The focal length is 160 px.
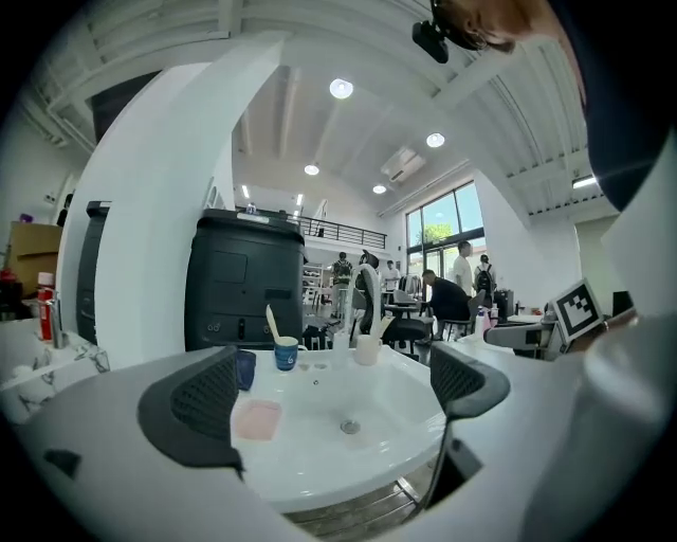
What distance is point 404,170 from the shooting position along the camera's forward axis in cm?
477.0

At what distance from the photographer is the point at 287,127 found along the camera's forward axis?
3721 mm

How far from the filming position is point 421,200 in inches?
212.01

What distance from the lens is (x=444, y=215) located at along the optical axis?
16.054 ft

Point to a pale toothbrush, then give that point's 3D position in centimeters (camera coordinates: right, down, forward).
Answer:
(271, 324), at (-19.8, 15.6, 43.6)

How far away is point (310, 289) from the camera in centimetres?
542.5

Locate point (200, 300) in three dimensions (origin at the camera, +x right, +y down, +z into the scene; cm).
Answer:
(-54.8, 11.4, 51.1)

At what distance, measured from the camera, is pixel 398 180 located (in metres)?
5.338

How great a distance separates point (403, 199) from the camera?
5612 mm

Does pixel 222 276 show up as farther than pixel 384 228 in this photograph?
No

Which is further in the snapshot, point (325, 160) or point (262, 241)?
point (325, 160)

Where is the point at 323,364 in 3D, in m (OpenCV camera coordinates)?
(-0.054, 0.319, 0.499)

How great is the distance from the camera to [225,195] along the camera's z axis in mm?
2072

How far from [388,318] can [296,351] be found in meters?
0.320

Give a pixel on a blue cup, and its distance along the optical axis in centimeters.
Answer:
(286, 353), 42.6 centimeters

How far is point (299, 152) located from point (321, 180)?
1.264 meters

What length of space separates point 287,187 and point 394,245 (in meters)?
4.930

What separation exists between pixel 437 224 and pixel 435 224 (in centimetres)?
9.3

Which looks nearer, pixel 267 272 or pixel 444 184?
pixel 267 272
